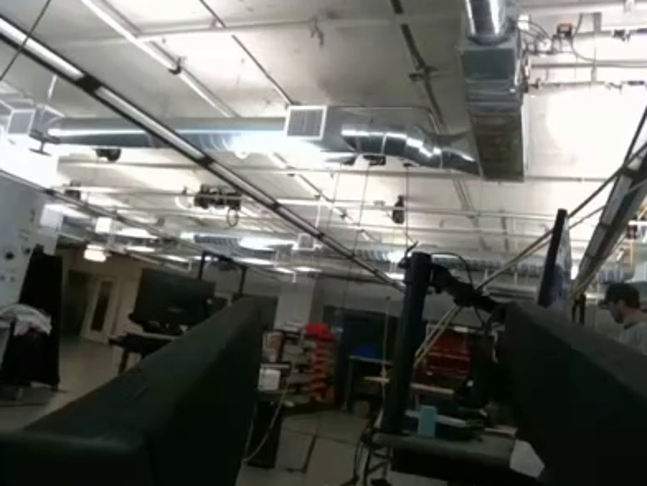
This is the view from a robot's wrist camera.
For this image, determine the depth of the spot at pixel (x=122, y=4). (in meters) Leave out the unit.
3.33

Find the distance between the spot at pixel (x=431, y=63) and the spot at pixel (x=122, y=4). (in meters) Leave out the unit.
1.99

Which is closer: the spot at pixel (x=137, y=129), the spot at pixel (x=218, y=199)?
spot at pixel (x=137, y=129)

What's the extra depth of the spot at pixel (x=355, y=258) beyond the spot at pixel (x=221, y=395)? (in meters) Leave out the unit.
5.39

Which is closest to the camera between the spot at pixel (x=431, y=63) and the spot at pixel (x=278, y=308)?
spot at pixel (x=431, y=63)

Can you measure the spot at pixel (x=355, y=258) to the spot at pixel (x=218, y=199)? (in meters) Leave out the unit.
1.53

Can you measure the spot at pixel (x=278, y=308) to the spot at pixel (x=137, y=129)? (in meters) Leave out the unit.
2.08

